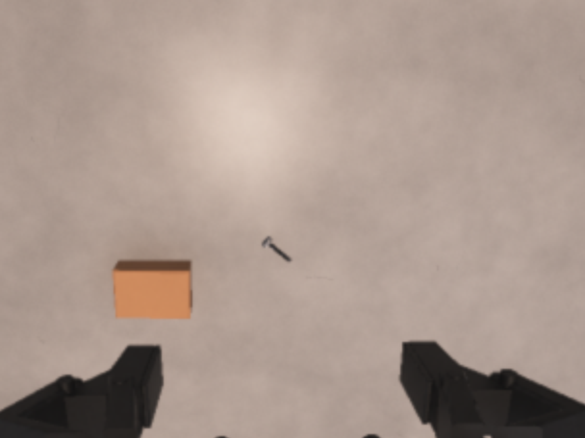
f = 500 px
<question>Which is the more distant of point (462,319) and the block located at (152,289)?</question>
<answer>point (462,319)</answer>
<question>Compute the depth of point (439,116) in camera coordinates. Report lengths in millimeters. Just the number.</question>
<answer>290</answer>
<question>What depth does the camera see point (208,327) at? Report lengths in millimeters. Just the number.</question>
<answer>308</answer>
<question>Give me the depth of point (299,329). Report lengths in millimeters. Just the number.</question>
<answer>316</answer>
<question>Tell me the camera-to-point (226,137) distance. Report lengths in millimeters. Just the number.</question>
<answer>278</answer>
